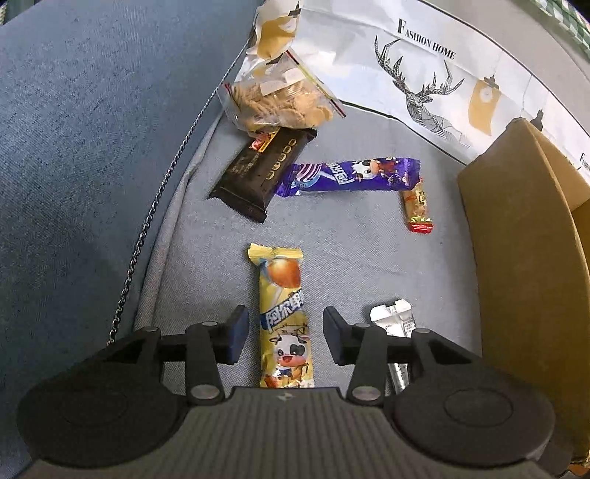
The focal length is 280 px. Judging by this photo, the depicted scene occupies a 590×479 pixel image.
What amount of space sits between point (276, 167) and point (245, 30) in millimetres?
203

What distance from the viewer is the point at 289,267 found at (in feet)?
0.59

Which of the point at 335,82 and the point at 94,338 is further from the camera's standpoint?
the point at 335,82

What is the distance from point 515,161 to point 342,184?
0.20 metres

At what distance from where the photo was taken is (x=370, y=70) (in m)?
0.38

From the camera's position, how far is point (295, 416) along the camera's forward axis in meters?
0.05

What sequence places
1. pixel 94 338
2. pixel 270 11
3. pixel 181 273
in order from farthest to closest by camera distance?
pixel 270 11
pixel 181 273
pixel 94 338

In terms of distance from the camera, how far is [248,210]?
21.5 centimetres

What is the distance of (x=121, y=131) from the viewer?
102mm

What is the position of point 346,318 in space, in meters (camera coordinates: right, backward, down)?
(0.045, -0.198, 0.054)

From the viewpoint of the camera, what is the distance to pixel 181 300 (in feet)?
0.60

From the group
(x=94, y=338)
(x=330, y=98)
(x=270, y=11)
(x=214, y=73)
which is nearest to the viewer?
(x=94, y=338)

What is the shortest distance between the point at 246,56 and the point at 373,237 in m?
0.32

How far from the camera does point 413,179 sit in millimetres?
192

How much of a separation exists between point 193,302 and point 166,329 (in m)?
0.03

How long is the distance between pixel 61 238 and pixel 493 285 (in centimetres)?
33.1

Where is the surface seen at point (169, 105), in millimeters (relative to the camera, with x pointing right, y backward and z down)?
(-73, -143, -88)

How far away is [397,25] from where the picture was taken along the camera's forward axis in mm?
314

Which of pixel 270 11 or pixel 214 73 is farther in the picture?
pixel 270 11

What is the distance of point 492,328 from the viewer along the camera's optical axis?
20.8cm

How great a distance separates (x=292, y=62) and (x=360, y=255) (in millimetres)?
189

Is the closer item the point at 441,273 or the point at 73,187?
the point at 73,187

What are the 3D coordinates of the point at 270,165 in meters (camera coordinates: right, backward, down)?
(-0.014, -0.227, -0.069)
